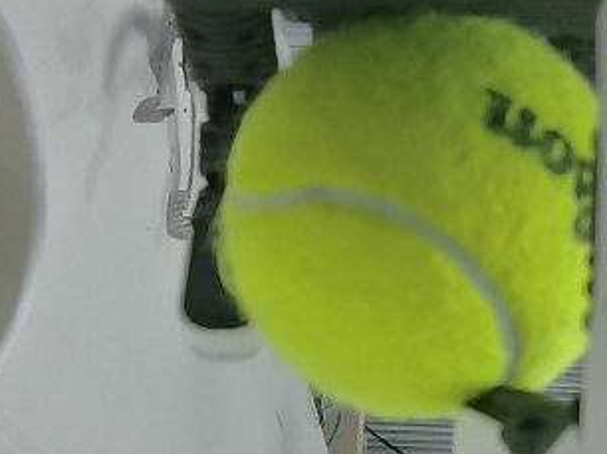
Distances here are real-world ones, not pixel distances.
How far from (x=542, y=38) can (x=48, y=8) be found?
372 millimetres

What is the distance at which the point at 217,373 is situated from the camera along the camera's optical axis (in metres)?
0.783

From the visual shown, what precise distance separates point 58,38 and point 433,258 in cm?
38.6

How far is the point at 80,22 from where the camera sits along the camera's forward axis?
0.483 meters

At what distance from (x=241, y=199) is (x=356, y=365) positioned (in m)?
0.026

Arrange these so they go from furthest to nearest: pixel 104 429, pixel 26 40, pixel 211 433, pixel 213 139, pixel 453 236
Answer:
1. pixel 211 433
2. pixel 104 429
3. pixel 26 40
4. pixel 213 139
5. pixel 453 236

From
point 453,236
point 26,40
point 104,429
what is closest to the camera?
point 453,236

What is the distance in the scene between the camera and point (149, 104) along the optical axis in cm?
49.2

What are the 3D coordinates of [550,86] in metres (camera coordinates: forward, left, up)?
(0.112, -0.030, 0.017)

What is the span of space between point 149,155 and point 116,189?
6.2 cm

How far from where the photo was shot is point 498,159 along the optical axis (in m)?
0.108

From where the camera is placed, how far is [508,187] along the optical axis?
108 mm

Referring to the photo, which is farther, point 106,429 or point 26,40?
point 106,429

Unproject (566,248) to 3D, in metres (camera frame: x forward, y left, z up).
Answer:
(0.111, -0.032, -0.003)

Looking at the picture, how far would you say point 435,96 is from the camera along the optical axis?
0.359 feet

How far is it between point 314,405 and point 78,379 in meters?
0.896

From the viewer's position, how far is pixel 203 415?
737 mm

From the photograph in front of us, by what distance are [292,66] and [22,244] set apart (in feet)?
0.433

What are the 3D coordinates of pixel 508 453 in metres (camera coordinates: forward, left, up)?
(0.111, -0.025, -0.028)

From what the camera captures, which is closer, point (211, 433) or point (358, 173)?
point (358, 173)

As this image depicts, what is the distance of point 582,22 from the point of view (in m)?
0.113

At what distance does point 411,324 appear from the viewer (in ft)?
0.365
